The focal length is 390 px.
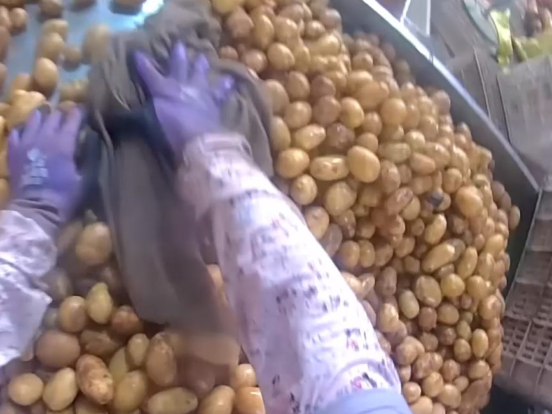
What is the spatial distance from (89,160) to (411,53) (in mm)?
632

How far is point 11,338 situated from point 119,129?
0.25 m

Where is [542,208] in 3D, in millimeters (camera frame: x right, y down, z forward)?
(648, -4, 781)

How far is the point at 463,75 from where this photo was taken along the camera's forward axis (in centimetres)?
139.6

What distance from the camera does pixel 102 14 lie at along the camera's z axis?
51.5cm

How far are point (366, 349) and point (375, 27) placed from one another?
2.224 ft

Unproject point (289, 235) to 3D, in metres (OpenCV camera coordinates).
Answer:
(0.011, 0.022, 0.300)

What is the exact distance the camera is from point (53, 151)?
34.6cm

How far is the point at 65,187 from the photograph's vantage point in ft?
1.12

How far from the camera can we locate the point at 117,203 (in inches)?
15.26

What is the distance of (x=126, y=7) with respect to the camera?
523 mm

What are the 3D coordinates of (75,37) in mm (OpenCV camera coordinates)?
(-291, -264, 495)

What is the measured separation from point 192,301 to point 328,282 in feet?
0.57

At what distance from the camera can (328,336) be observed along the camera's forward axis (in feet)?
0.83

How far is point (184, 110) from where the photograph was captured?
0.39 meters

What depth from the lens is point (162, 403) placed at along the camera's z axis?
1.122 ft
